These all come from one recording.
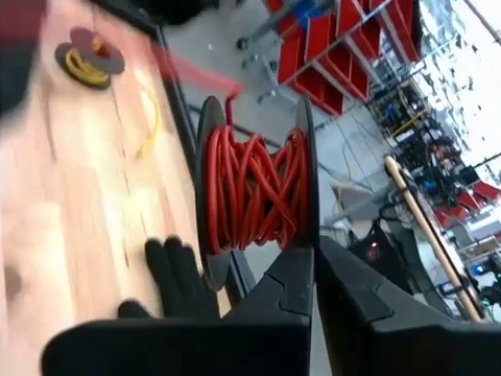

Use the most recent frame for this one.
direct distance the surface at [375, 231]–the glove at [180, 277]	224 centimeters.
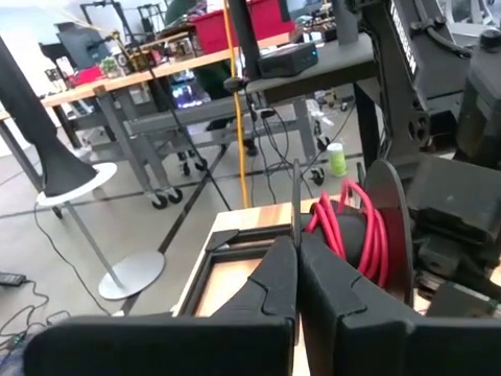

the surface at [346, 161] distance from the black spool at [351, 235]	242 centimeters.
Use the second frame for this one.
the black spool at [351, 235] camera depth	13 centimeters.
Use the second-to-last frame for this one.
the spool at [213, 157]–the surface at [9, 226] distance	25 centimeters.
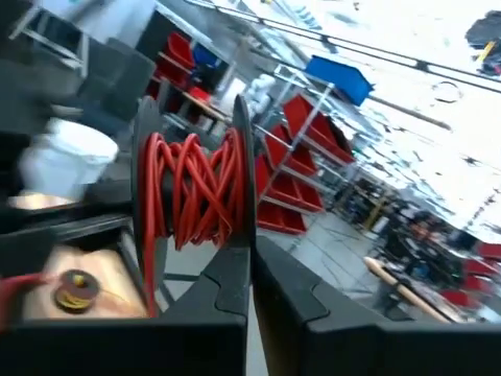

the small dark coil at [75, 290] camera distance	50 centimeters.
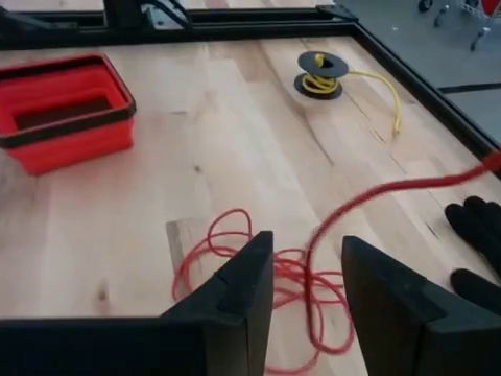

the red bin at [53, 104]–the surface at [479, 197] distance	45 centimeters.
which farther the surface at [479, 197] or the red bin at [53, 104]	The red bin at [53, 104].
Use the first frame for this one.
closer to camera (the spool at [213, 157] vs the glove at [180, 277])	The spool.
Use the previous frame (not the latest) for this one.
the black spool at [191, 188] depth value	11 centimeters.
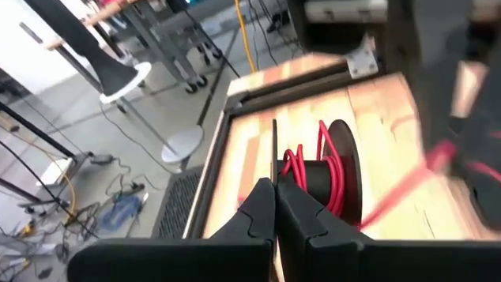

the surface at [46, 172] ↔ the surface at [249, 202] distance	309 centimeters.
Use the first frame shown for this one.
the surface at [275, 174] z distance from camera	11 centimeters.
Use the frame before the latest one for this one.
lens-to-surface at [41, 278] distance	26 centimeters.
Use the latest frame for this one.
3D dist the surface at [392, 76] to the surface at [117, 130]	291 centimeters.
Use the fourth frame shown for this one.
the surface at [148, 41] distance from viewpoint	50 centimeters.
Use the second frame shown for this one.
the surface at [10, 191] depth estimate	383 centimeters.
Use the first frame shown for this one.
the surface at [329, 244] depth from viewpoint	9 centimeters.
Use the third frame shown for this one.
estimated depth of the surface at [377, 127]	482 centimeters.
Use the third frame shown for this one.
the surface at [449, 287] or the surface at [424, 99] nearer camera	The surface at [449, 287].
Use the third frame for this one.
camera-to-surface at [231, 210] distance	11 centimeters.
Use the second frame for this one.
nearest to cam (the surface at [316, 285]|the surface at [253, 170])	The surface at [316, 285].
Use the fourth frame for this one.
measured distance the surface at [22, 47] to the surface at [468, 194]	57 centimeters.
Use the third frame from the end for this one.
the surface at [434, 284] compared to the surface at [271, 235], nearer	The surface at [434, 284].
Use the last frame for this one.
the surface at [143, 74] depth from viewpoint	163 centimeters.
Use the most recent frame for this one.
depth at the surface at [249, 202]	8 centimeters.
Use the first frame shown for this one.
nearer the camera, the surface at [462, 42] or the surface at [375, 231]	The surface at [375, 231].
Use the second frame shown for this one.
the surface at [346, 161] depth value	244 centimeters.
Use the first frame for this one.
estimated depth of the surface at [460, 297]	179 centimeters.
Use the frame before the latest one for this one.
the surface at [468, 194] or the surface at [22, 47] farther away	The surface at [22, 47].
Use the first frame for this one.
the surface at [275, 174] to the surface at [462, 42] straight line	471 centimeters.
